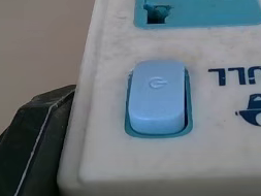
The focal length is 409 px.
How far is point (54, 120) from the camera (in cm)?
7.7
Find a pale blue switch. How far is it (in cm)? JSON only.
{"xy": [156, 98], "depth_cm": 7.6}
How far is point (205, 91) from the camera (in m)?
0.082
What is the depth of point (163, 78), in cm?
8.0
